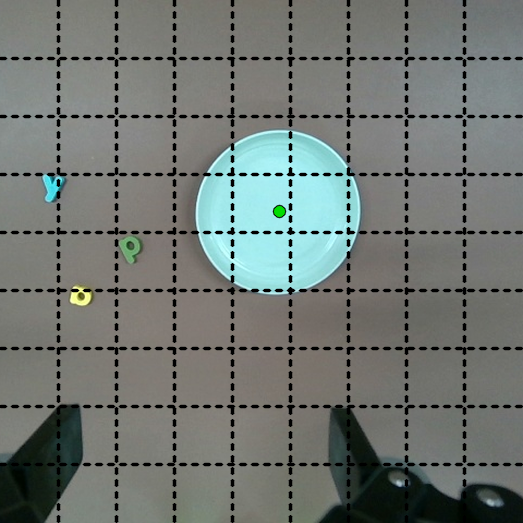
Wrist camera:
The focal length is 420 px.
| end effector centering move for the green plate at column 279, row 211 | Right: 2.7 inches / up: 3.2 inches |
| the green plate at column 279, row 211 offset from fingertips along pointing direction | 14.8 inches |
